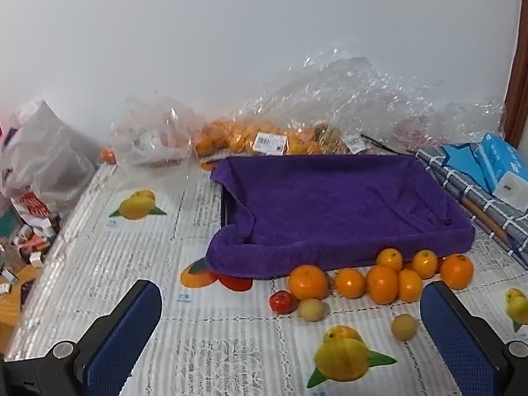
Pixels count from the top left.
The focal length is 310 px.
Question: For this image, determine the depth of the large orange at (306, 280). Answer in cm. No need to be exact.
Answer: 31 cm

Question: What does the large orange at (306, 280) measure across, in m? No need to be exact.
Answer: 0.04 m

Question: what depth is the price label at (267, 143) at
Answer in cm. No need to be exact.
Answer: 56 cm

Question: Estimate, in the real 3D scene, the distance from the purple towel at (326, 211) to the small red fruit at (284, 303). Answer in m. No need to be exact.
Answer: 0.18 m

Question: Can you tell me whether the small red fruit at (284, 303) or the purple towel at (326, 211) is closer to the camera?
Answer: The small red fruit

